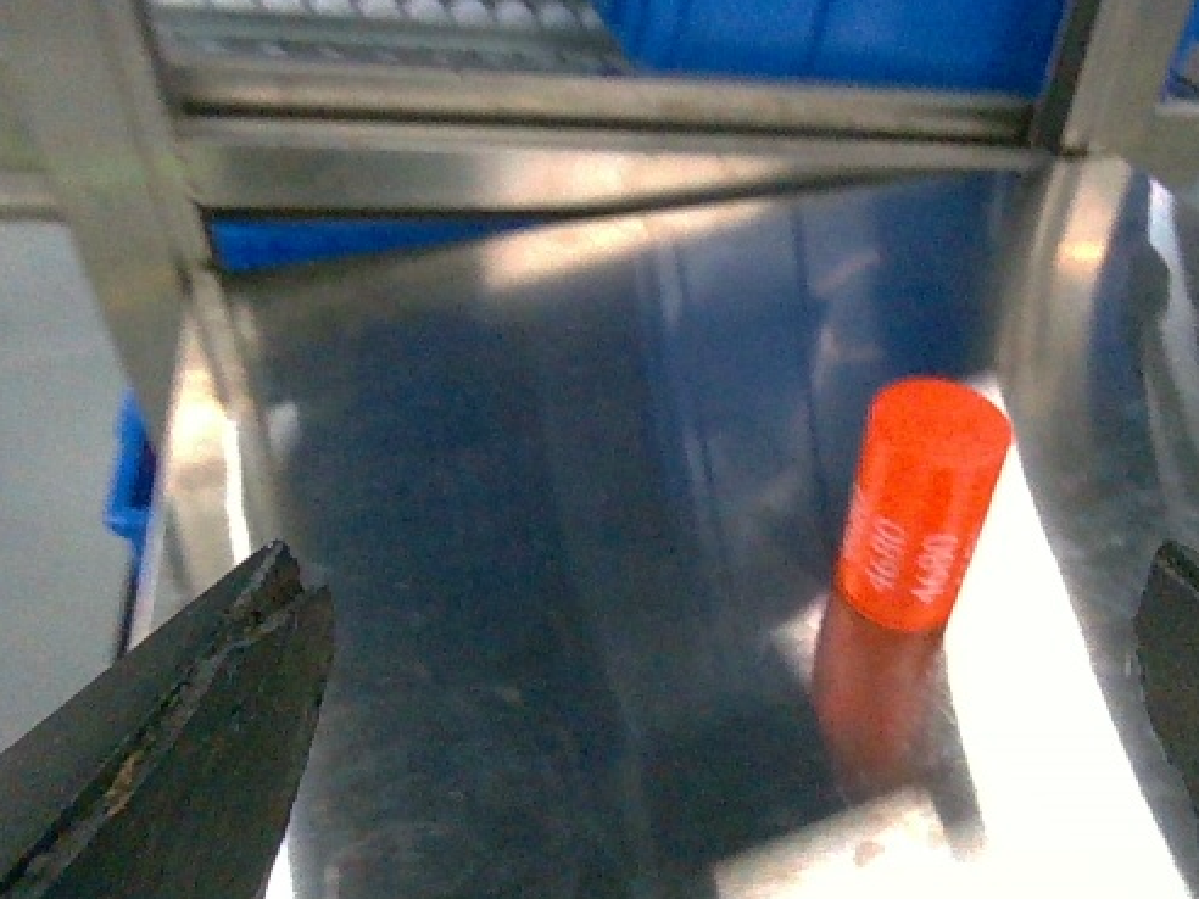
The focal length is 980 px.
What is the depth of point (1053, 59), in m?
0.677
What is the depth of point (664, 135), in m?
0.628
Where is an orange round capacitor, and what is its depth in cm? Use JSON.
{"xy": [939, 439], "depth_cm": 31.8}
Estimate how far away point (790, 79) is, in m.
0.701
